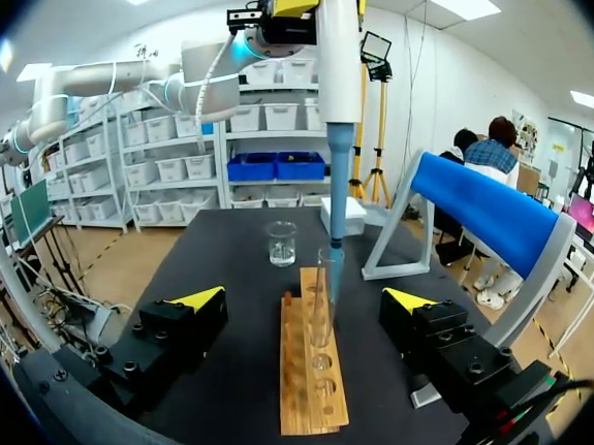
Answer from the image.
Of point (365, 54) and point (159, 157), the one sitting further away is point (159, 157).
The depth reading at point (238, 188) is 2.22 m.
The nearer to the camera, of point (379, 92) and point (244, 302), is point (244, 302).
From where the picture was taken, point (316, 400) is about 0.15 m away.
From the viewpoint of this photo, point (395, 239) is 0.57 m away.
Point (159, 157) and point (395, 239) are 2.60 m apart.
